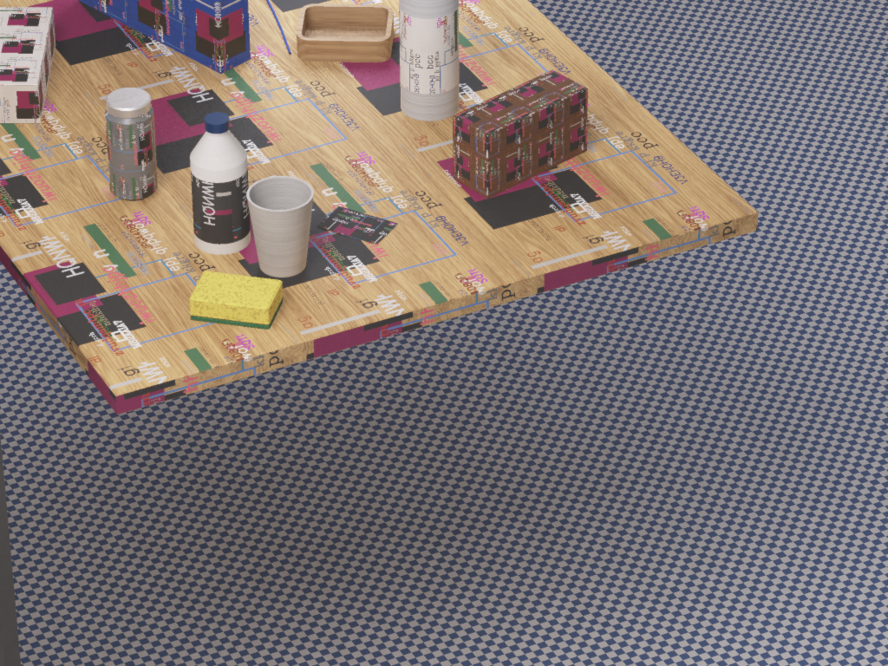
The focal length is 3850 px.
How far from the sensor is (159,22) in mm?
5104

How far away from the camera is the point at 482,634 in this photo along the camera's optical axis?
211.62 inches

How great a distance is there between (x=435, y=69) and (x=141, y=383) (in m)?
0.686

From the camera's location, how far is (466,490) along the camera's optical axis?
18.561ft

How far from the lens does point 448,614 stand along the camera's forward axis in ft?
17.760

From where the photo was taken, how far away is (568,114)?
482.8 cm

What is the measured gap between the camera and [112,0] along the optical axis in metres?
5.163

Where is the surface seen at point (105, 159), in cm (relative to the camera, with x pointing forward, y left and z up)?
(487.6, 42.9, 21.9)

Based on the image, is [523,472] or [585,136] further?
[523,472]

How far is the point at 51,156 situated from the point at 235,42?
32.0 centimetres

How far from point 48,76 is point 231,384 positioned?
96.9 centimetres

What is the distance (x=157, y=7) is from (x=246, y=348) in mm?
743

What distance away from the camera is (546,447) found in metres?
5.747

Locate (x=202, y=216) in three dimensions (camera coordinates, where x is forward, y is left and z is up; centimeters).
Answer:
(466.7, 29.3, 14.1)

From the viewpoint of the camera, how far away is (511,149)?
15.687ft

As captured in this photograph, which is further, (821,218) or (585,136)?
(821,218)

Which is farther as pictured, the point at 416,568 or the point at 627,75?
the point at 627,75
